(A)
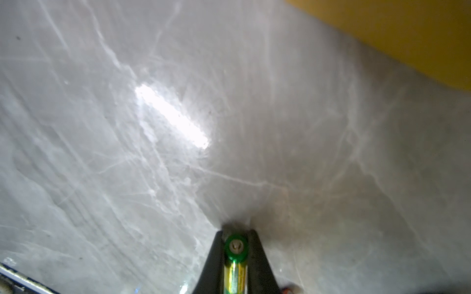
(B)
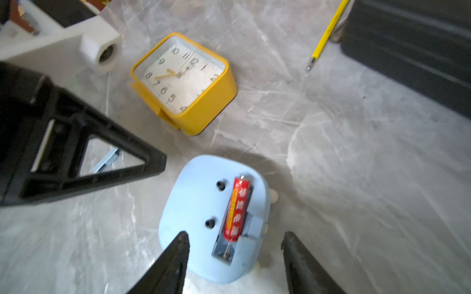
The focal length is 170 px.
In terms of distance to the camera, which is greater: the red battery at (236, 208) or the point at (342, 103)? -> The point at (342, 103)
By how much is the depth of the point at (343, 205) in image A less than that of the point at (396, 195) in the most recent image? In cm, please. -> 6.4 centimetres
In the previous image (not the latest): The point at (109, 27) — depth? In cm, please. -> About 6.2 centimetres
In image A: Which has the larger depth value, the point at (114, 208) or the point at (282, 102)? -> The point at (114, 208)
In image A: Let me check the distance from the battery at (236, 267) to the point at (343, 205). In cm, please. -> About 6.2 centimetres
